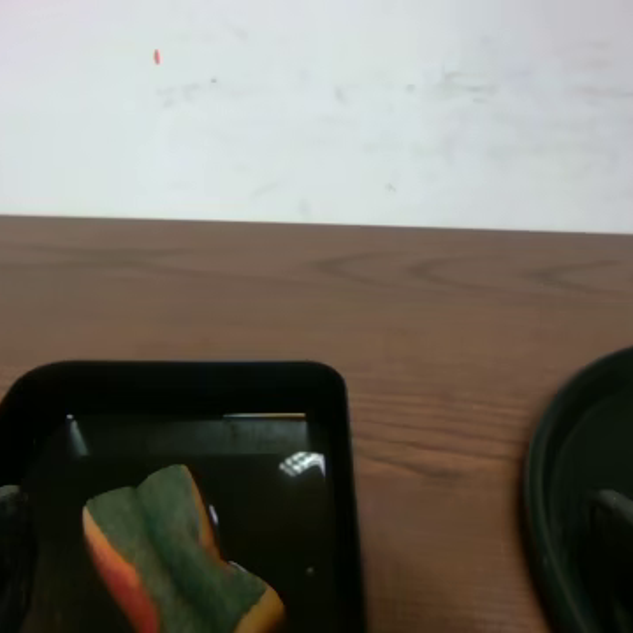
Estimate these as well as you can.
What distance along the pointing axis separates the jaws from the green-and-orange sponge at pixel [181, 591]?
8.2 centimetres
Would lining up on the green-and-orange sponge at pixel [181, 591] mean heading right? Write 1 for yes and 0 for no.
0
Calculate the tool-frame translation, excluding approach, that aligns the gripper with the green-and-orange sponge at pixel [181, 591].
left 4.9 centimetres and down 12.3 centimetres
